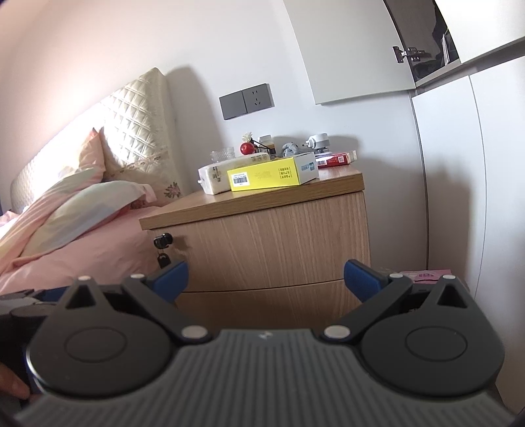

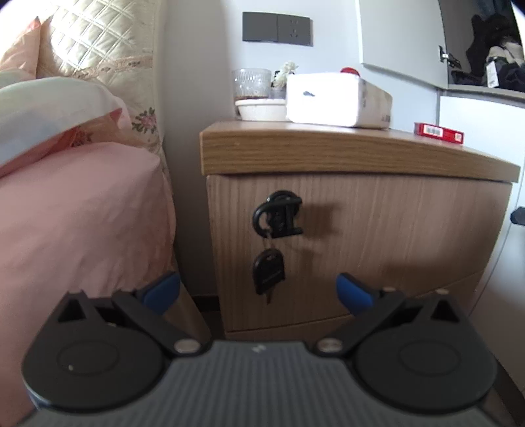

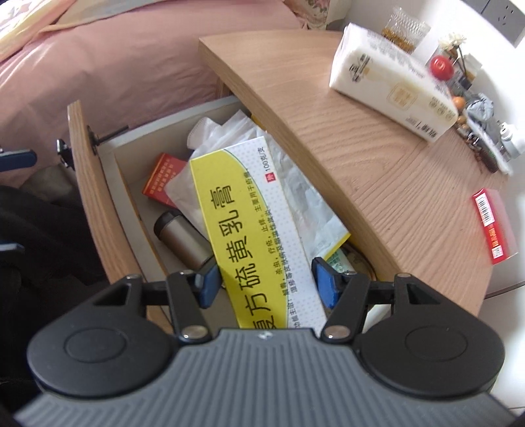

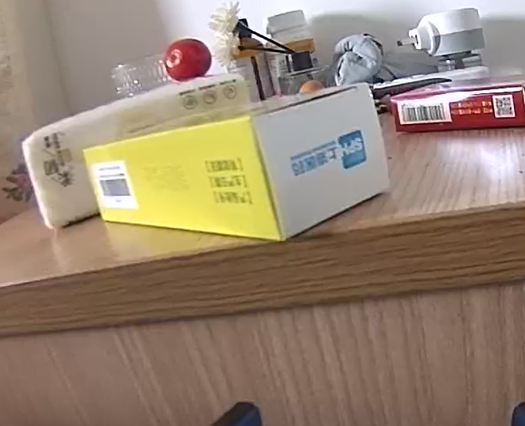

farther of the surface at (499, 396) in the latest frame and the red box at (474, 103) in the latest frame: The red box at (474, 103) in the latest frame.
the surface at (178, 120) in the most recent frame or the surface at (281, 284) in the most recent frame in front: The surface at (281, 284) in the most recent frame.
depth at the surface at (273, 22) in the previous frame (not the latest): 0.387 m.
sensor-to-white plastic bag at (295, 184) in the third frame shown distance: 0.261 m.
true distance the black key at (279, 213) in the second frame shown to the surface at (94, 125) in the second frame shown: 0.372 m.
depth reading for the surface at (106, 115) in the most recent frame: 0.323 m.
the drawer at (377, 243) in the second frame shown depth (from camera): 0.189 m.
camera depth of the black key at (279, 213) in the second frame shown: 0.143 m.
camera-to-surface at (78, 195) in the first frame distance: 0.520 m.
